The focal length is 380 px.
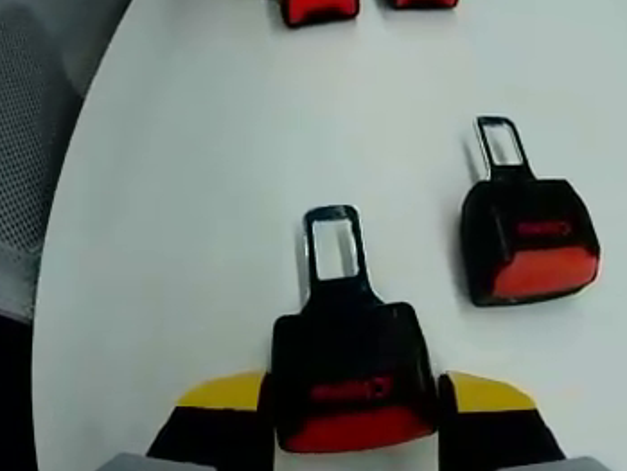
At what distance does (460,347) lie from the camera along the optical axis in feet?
0.428

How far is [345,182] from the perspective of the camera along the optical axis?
0.550 feet

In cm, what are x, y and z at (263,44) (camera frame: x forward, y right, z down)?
(22.1, -3.4, -12.1)

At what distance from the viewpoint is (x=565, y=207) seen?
12.3 centimetres

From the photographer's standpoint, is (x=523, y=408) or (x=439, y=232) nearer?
(x=523, y=408)

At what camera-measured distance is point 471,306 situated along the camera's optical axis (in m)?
0.137

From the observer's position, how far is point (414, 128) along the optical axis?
0.591 feet

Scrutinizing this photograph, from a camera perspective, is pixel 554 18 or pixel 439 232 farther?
pixel 554 18

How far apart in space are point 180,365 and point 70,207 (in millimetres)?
107

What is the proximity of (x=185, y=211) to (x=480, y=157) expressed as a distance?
141 mm

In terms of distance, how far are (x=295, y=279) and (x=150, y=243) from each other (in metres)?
0.068

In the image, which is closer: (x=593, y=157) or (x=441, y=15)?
(x=593, y=157)

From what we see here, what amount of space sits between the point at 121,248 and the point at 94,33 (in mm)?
242

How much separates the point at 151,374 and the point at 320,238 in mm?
88

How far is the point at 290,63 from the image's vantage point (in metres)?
0.209

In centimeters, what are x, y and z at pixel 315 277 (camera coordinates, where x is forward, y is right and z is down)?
(14.1, 0.1, 1.6)

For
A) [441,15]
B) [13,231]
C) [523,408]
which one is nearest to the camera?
[523,408]

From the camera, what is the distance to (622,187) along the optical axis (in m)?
0.156

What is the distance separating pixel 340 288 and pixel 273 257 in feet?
0.104

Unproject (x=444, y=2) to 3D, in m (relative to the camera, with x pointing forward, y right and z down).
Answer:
(0.219, 0.089, -0.161)

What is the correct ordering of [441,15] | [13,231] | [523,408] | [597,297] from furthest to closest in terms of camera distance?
[441,15]
[13,231]
[597,297]
[523,408]

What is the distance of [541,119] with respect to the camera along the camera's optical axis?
18.0 cm

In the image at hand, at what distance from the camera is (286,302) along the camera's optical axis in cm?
14.4
